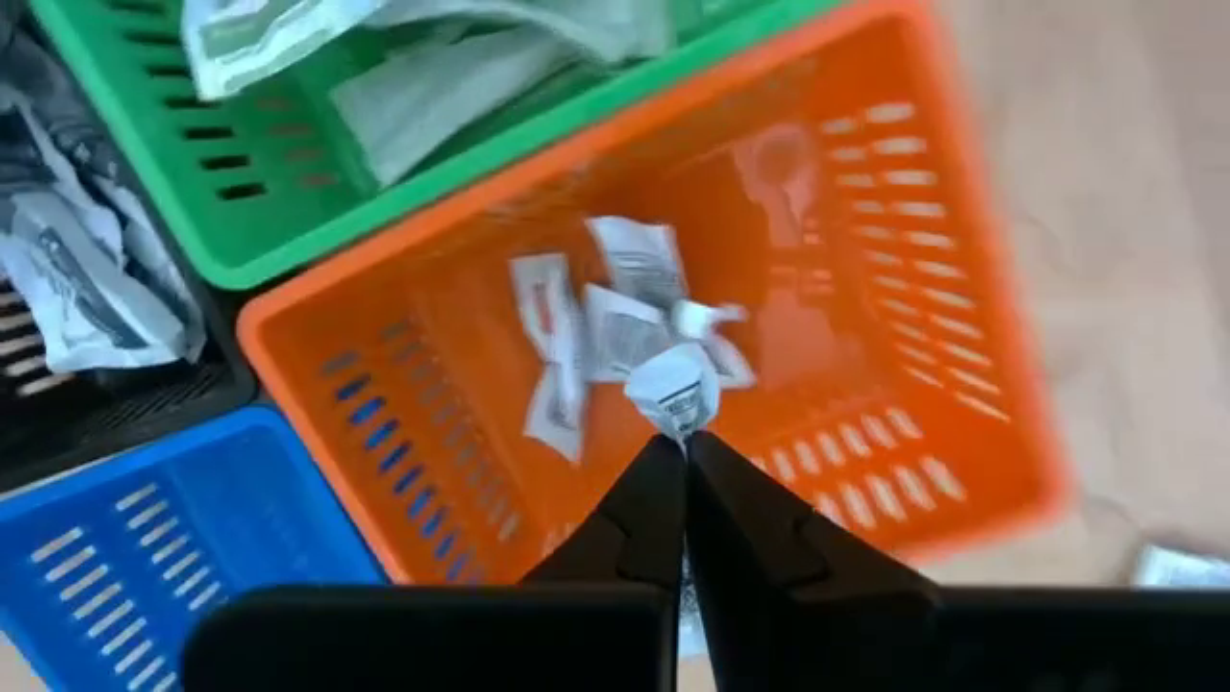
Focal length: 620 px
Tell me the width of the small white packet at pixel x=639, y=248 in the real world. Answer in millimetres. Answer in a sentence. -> From the image, the width of the small white packet at pixel x=639, y=248 is estimated at 20 mm.
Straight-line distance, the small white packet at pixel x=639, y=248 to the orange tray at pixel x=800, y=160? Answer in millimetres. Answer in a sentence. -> Measured point to point, the small white packet at pixel x=639, y=248 and the orange tray at pixel x=800, y=160 are 49 mm apart.
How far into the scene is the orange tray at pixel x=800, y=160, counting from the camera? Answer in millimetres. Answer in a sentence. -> The distance between the lens and the orange tray at pixel x=800, y=160 is 166 mm.
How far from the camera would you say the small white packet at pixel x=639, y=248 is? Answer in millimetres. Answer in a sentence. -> The small white packet at pixel x=639, y=248 appears at a camera distance of 164 mm.
